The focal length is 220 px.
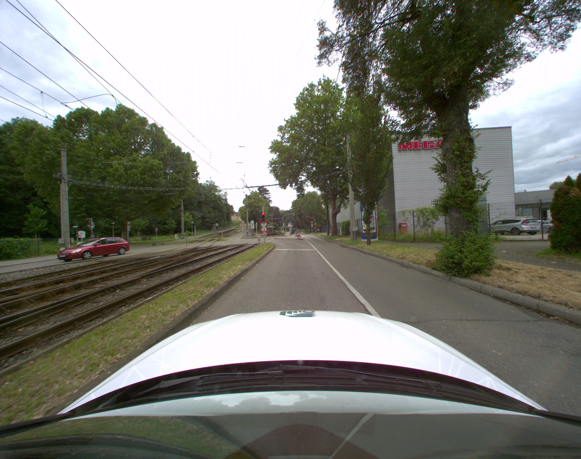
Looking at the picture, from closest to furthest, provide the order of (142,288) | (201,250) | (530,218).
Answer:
(142,288), (530,218), (201,250)

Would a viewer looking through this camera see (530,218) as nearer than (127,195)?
Yes

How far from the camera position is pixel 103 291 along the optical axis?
6.09 m

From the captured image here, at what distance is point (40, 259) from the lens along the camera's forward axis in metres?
18.1

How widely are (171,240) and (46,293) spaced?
1863 inches

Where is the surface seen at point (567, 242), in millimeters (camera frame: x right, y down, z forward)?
(10304, 525, 8217)

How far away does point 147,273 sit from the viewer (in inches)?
335

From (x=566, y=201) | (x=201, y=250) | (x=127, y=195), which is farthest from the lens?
(x=127, y=195)

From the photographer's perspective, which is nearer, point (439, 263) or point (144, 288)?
point (144, 288)

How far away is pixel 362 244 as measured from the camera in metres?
17.3

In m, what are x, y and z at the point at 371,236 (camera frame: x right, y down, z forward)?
(5.56, 0.60, 15.76)

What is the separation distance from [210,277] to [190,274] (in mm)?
2503

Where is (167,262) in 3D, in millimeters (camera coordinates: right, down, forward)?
(-7292, 1947, 12500)

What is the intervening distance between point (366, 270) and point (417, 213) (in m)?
12.4

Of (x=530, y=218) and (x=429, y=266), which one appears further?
(x=530, y=218)

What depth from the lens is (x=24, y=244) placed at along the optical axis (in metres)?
18.8

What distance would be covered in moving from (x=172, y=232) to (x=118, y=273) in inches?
2262

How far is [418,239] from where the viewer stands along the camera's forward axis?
59.5ft

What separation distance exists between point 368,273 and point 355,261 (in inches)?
108

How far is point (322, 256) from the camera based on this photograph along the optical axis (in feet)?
39.2

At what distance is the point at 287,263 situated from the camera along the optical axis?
9590 millimetres

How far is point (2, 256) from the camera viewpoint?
1730 cm

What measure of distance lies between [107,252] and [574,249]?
26.7 meters
